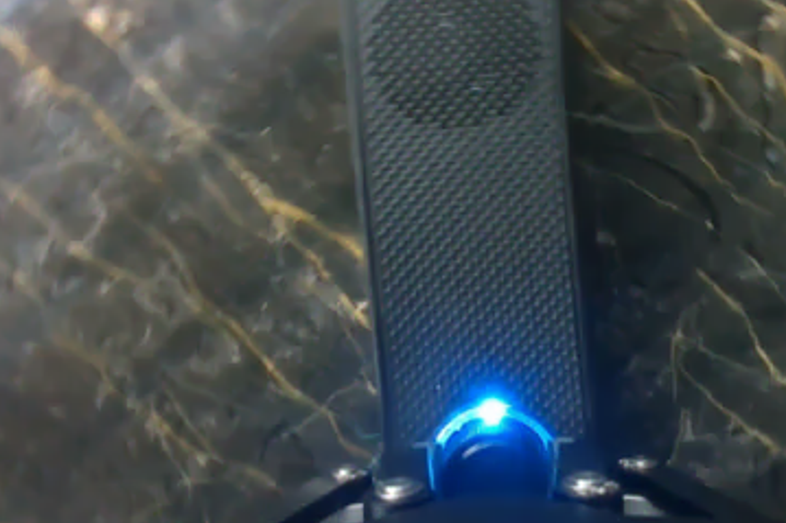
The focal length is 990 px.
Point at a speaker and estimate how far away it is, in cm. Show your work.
Position in the image: (452, 3)
Endpoints: (358, 171), (568, 157)
Size in pixels = √((568 − 358)² + (171 − 157)²) = 210 px
Real size ≈ 5.5 cm
Distance = focal length × real size ÷ size in pixels = 990 × 5.5 ÷ 210 = 25.9 cm
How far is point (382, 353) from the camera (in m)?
0.26
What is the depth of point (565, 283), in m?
0.26
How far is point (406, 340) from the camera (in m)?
0.26
